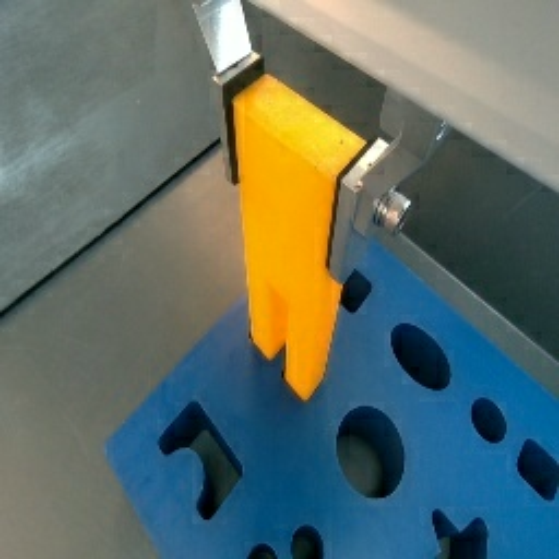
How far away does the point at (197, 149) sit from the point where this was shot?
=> 0.39 metres.
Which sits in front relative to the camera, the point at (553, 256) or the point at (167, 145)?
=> The point at (553, 256).
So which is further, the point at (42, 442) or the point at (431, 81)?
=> The point at (42, 442).
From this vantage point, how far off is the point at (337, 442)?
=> 0.26 metres.
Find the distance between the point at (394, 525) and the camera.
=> 0.19 metres.
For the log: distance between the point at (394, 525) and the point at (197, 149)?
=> 0.33 metres.
